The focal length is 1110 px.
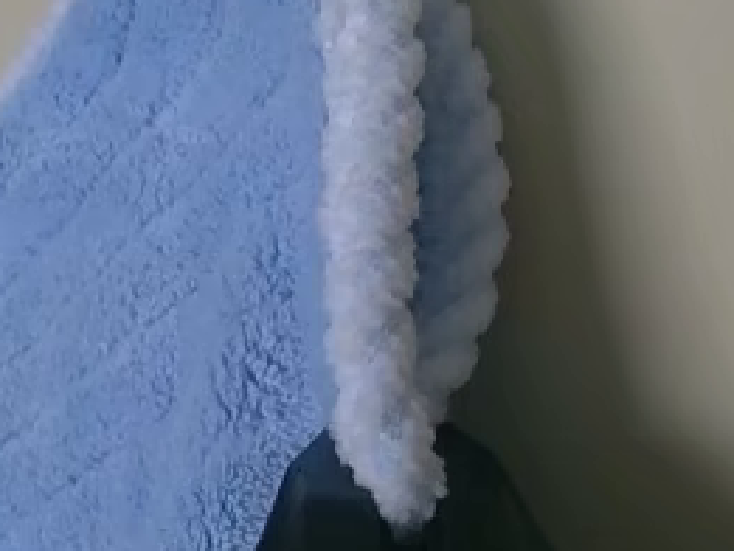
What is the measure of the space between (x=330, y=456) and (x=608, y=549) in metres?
0.05

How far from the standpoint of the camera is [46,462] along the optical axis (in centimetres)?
17.0

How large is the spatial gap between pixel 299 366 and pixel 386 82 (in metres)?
0.04

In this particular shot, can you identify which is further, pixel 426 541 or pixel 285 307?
pixel 285 307

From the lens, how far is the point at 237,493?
144mm

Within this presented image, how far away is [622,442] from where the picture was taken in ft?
0.47

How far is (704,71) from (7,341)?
4.42 inches

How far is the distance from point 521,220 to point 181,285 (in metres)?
0.05

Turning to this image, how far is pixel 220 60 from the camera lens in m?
0.16

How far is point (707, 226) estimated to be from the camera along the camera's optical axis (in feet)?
0.45

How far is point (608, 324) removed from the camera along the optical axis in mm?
144

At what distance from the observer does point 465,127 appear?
0.14m

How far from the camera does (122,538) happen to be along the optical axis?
158 mm

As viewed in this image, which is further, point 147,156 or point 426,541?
point 147,156

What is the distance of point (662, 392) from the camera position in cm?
13.9

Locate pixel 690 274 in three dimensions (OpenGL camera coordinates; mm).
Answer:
(39, 0, -138)

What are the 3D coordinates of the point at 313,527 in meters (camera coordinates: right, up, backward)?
(-0.005, -0.023, -0.100)

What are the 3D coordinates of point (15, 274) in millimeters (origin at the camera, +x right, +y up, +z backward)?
(-57, 0, -178)

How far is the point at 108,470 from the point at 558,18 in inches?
3.55

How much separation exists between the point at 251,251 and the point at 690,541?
6.8cm

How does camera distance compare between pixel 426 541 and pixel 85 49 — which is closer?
pixel 426 541
